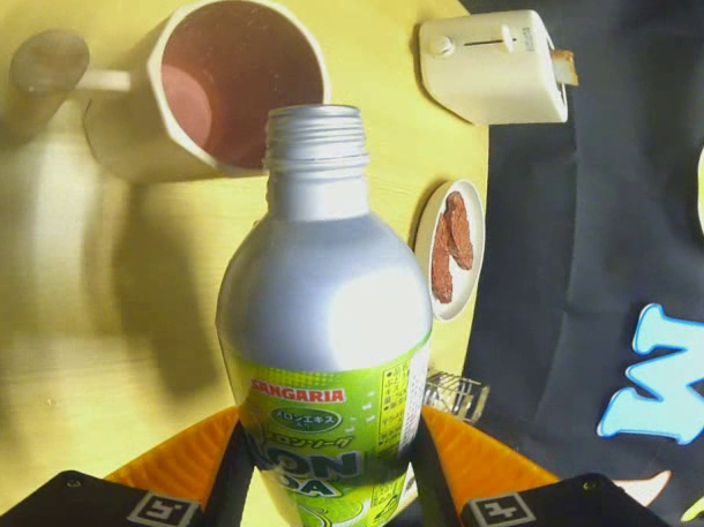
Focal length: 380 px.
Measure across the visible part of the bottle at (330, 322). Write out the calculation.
True span: about 5.7 cm
Endpoints: (216, 322), (432, 322)
Span in the image = 432 - 216 = 216 px
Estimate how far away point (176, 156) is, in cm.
14.5
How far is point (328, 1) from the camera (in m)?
0.302
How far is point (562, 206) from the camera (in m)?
0.633
